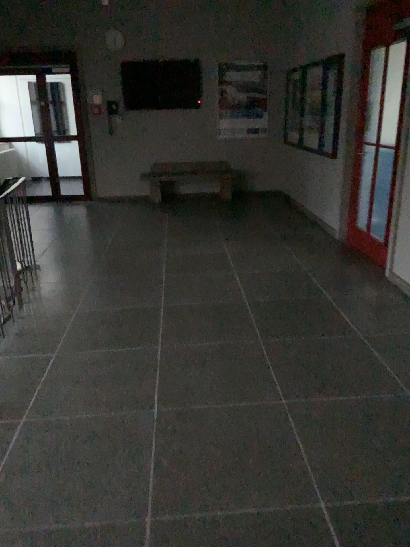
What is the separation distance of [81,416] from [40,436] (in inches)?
8.5

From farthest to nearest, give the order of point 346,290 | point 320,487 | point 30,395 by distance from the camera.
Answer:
point 346,290
point 30,395
point 320,487

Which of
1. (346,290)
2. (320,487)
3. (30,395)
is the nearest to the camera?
(320,487)

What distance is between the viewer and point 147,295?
3865 millimetres

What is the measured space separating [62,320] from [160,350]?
3.06 ft

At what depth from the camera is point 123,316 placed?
3492 millimetres

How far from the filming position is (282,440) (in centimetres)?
214

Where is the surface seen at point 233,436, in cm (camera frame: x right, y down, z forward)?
(14, 81, 219)

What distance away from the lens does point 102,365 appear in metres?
2.83

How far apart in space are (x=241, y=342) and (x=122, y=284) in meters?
1.50

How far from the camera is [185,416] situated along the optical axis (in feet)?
7.66

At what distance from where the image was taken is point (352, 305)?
11.6 feet

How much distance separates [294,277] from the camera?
13.4ft

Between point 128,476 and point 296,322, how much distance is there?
5.67 ft

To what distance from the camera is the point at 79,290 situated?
13.1 ft

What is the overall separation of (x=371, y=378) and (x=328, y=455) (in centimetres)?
73

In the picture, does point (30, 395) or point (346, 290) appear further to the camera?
point (346, 290)

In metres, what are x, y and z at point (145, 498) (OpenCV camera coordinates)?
(-0.24, 0.94, 1.86)

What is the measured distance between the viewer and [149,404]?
245 cm

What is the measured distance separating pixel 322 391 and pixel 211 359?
0.71 m

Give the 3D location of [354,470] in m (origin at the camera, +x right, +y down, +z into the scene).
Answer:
(0.65, 0.87, 1.96)

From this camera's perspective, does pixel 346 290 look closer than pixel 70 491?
No
